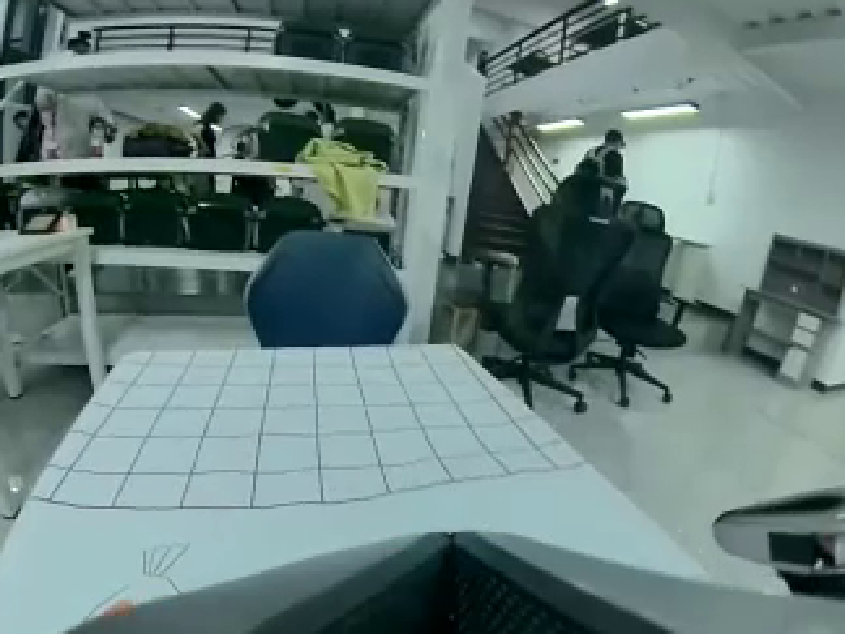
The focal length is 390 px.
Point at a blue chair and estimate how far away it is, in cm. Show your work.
Location: (329, 293)
Edge pixels: (245, 288), (399, 284)
Size in the image = sqrt((399 - 245)**2 + (288 - 284)**2) = 154 px
True size ~ 41.5 cm
Depth = focal length * true size / size in the image = 390 * 41.5 / 154 = 105.1 cm
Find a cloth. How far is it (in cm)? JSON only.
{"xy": [348, 176], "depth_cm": 146.0}
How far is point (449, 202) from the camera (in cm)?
405.2
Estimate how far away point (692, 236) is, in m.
3.96
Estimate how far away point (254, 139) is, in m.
1.46
